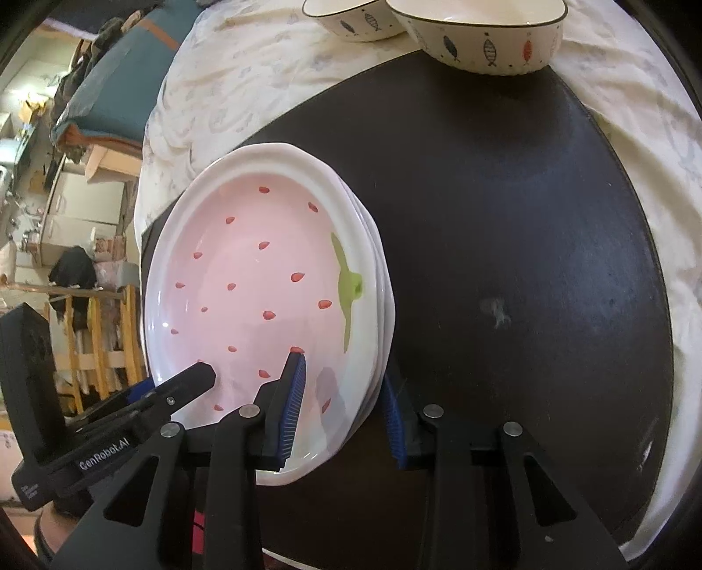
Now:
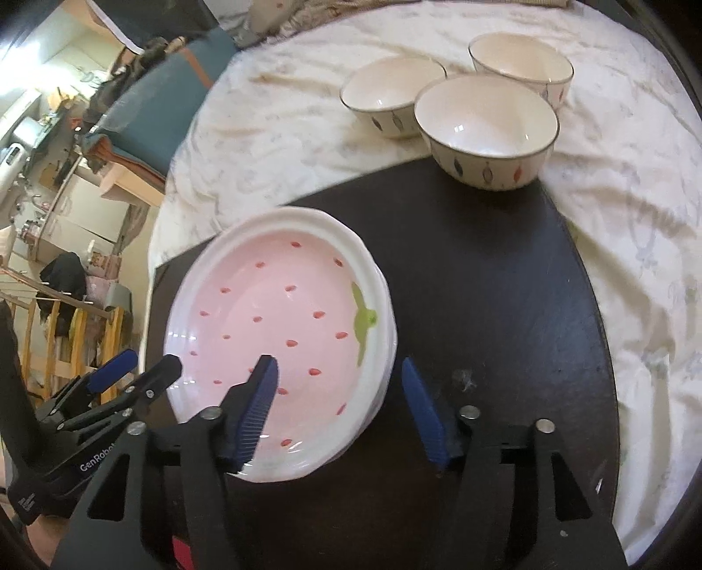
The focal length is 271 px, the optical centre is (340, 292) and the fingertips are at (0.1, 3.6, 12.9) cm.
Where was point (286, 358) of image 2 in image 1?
[265, 334]
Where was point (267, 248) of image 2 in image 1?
[234, 199]
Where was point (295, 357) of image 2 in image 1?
[273, 332]
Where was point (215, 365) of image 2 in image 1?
[196, 342]
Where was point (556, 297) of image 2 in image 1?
[597, 207]
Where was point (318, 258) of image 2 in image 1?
[290, 203]
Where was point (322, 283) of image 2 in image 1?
[297, 235]
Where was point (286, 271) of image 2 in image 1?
[256, 224]
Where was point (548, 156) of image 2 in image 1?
[558, 44]
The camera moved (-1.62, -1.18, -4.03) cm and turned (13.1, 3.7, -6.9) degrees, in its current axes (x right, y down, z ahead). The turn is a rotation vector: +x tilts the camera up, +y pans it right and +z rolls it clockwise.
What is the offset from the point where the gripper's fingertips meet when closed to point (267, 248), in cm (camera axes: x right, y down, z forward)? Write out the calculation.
Same point in image 1: (234, 199)
Lens distortion: too large to triangulate
Depth by eye ≈ 21.4 cm
Right of the camera ≈ -6.0 cm
Down from the camera ≈ -3.6 cm
From the fingertips = (right, down, depth) - fingertips = (-6.0, -3.6, 21.4) - (0.1, 3.6, 12.9) = (-6.1, -7.2, 8.5) cm
Between the fingers? no
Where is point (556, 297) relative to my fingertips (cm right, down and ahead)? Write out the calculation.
Same point in image 1: (597, 207)
Lens distortion: too large to triangulate
Depth by eye ≈ 13.8 cm
Right of the camera ≈ 14.4 cm
Down from the camera ≈ 0.4 cm
From the fingertips = (right, down, depth) - fingertips = (14.4, 0.4, 13.8) - (0.1, 3.6, 12.9) = (14.3, -3.2, 0.9) cm
Between the fingers? no
